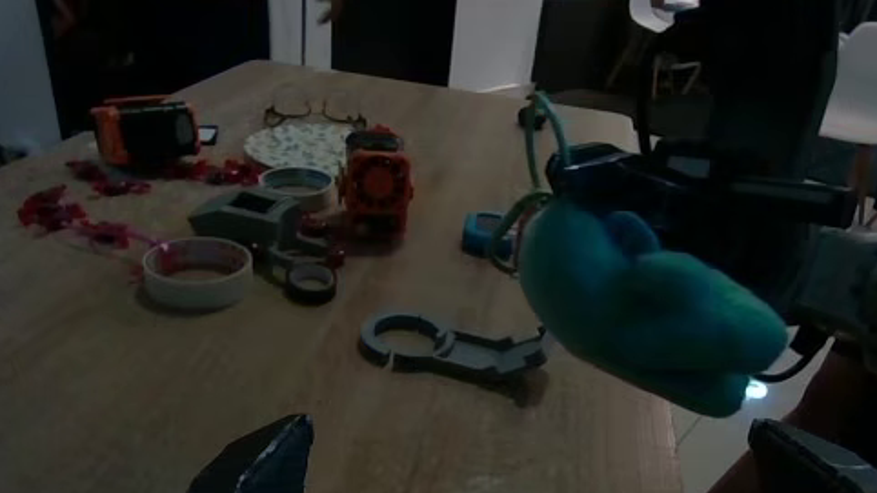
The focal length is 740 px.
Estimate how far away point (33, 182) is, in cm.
71.5
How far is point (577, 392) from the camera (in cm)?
50.6
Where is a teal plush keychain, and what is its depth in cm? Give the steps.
Pixel: (641, 310)
Opposite edges: (569, 350), (655, 238)
Size in pixels = √((655 − 569)² + (350 − 238)²) = 141 px
Real size ≈ 4.5 cm
Distance = focal length × real size ÷ size in pixels = 740 × 4.5 ÷ 141 = 23.6 cm
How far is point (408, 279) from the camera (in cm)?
62.6
